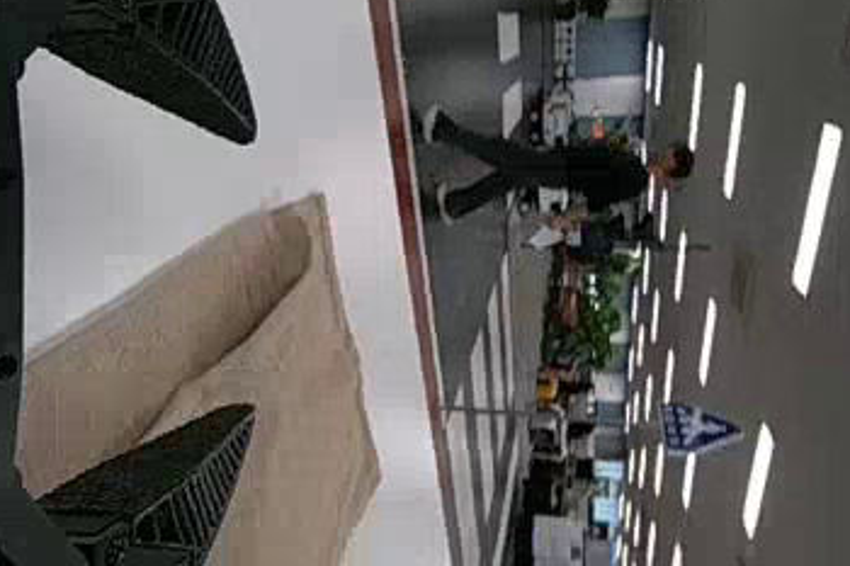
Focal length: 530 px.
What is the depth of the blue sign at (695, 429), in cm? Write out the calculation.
Physical size ≈ 50.5 cm
Edges: (661, 429), (741, 429)
Apparent size = 741 - 661 = 80 px
Depth = focal length * physical size / apparent size = 530 * 50.5 / 80 = 334.6 cm
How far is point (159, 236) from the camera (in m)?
0.283
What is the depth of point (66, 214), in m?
0.232
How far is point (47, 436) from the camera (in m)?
0.215
